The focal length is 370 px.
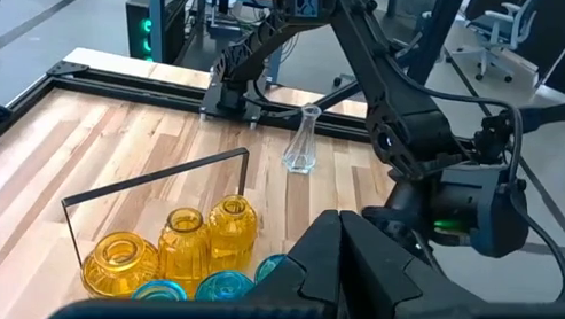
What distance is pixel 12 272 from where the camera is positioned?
0.486 m

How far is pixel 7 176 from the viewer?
60.2cm

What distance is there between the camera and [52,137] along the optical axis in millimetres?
688

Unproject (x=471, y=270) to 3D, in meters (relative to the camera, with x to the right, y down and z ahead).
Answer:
(0.940, 0.550, 1.770)

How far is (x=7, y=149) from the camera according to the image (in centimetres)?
64.5

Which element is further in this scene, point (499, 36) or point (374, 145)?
point (499, 36)

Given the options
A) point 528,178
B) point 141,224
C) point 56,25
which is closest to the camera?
point 141,224

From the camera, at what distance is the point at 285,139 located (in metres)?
0.805

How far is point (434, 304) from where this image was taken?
5.5 cm

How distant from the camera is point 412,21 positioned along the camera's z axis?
8.319 ft

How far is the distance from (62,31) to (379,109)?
10.545ft

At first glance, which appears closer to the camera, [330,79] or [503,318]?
[503,318]

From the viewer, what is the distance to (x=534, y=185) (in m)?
2.462

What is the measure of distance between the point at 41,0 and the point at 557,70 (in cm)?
475.7

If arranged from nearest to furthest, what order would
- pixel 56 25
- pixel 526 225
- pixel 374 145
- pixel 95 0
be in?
pixel 526 225 → pixel 374 145 → pixel 56 25 → pixel 95 0

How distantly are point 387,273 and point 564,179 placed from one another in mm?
3269

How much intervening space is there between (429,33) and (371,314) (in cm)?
70.2

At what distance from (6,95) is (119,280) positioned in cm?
235.0

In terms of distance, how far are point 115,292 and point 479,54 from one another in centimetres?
455.0

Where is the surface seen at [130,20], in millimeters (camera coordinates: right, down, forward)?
(-876, -805, 2206)

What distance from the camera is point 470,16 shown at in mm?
3908

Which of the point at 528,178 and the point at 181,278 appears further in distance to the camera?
the point at 528,178

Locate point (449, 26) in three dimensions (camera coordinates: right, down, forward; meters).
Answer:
(0.306, -0.242, 0.658)
